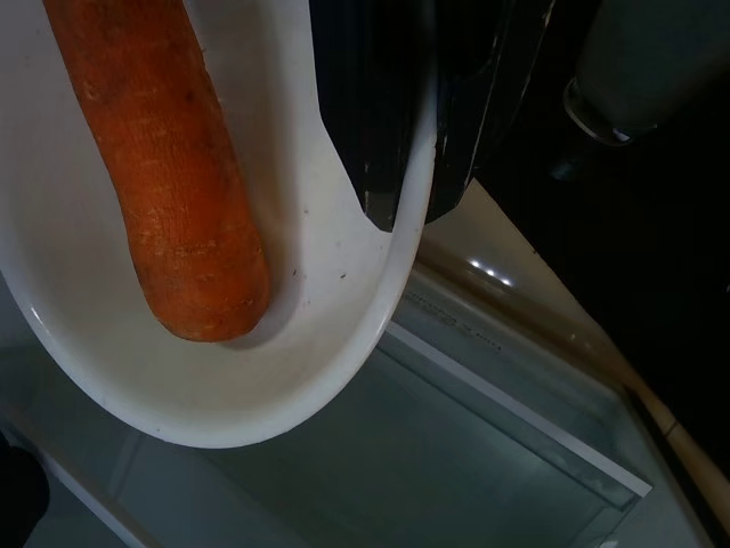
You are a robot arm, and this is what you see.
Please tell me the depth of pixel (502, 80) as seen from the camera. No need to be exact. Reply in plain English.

Close to 6 centimeters.

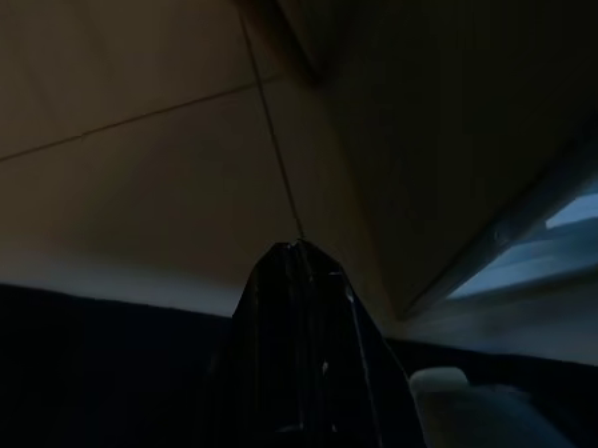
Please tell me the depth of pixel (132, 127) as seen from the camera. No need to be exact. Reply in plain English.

Close to 68 centimeters.

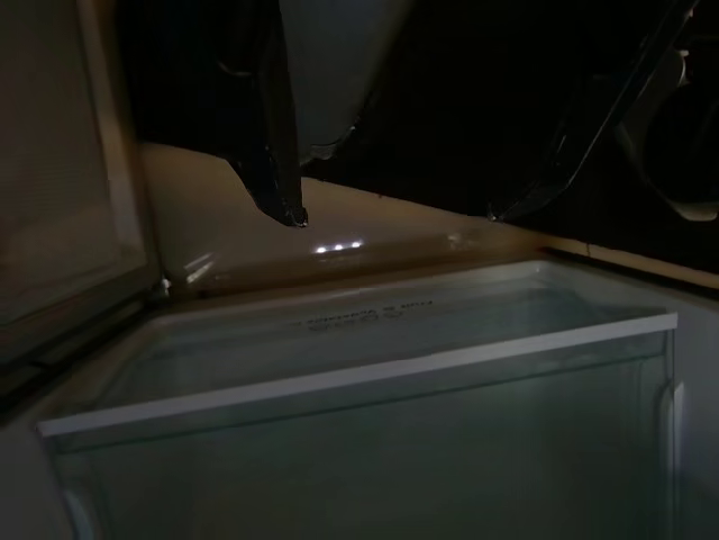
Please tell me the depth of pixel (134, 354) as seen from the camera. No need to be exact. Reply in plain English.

Close to 43 centimeters.

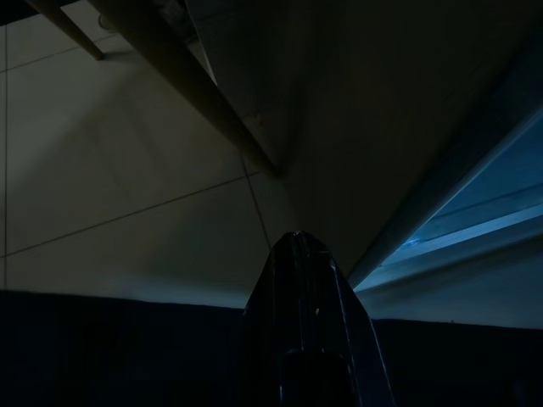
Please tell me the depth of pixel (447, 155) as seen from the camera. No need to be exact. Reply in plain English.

Close to 12 centimeters.

